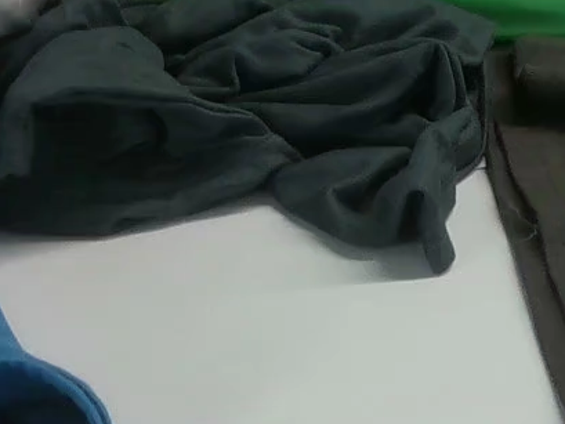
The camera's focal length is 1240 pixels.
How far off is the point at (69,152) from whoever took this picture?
0.496 meters
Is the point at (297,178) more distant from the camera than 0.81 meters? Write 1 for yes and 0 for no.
0
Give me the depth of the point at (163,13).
0.569 meters
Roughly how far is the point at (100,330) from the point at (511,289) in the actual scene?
0.152 meters
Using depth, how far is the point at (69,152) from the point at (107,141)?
0.015 meters
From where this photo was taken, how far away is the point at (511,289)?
0.459 meters
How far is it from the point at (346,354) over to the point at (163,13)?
0.208 meters
